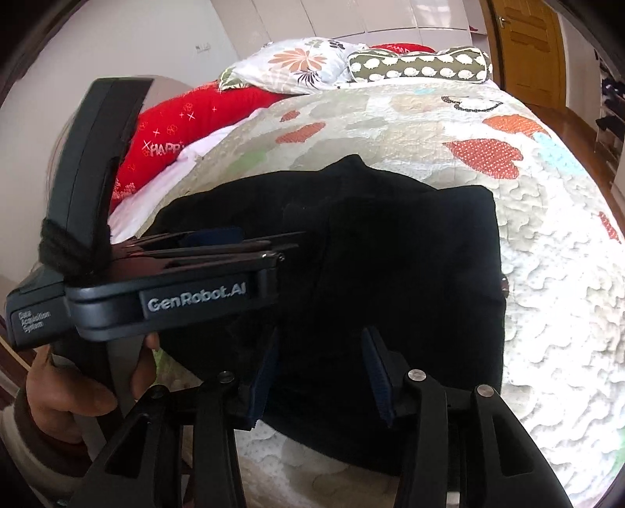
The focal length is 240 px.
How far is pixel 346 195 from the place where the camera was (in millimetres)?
177

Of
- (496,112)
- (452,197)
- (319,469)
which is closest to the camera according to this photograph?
(319,469)

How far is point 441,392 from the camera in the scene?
64 mm

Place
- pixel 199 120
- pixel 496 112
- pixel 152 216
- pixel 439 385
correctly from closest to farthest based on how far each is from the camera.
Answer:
pixel 439 385 < pixel 496 112 < pixel 152 216 < pixel 199 120

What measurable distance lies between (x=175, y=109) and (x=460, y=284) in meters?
0.89

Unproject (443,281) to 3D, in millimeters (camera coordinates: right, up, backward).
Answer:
(68, -6, -118)

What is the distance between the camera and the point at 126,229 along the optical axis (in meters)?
0.43

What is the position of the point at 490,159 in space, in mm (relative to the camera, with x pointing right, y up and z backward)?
(178, 114, -182)

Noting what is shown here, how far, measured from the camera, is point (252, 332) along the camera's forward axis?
14.3cm

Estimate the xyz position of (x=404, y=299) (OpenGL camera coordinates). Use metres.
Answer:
(0.046, -0.016, -0.123)

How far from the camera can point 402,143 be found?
0.25 metres

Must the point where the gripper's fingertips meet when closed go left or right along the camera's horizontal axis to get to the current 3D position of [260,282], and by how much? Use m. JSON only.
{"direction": "left", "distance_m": 0.021}

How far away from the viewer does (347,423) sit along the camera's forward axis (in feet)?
0.32

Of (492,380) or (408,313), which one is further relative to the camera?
(408,313)

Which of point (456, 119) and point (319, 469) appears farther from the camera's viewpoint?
point (456, 119)

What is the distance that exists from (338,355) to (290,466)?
0.07 metres

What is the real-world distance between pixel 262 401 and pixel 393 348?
2.69 inches

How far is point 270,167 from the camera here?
1.022ft

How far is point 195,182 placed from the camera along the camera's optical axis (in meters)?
0.40

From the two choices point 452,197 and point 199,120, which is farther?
point 199,120

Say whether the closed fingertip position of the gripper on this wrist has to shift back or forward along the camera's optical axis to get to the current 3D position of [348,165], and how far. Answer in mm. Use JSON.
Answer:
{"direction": "forward", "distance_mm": 69}

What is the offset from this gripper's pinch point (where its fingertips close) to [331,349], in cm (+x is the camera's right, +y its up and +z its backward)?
(0.6, -0.5, 0.8)

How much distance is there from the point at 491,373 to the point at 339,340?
8.2 centimetres

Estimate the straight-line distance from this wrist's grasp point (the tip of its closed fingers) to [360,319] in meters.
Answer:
0.02

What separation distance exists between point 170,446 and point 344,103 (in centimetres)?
54.4

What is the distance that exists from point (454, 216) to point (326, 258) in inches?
3.39

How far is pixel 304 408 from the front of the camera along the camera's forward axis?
4.16 inches
